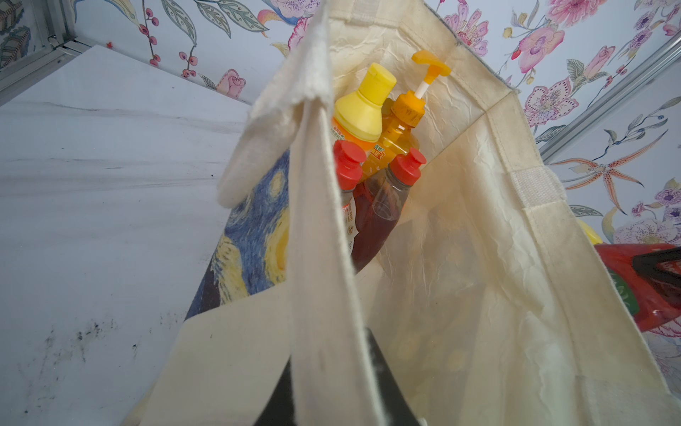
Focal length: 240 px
Prompt: How much farther forward along the approach axis is the red cap at pixel column 405, row 164 than the fingertips?
Response: 0.148 m.

Prompt: How far must the end effector move forward until its tips are level with the dark-red bottle at pixel column 381, row 192?
Response: 0.150 m.

Prompt: Up or down, and how much, to bring the fingers in line with the red cap at pixel column 405, row 164 in the wrist camera picture?
Response: 0.022 m up.

Prompt: The dark-red bottle at pixel column 381, row 192 left of the gripper?
Response: No.

Prompt: Which way must you shift to be aligned with the red cap at pixel column 405, row 164: left or right?
Response: Right.

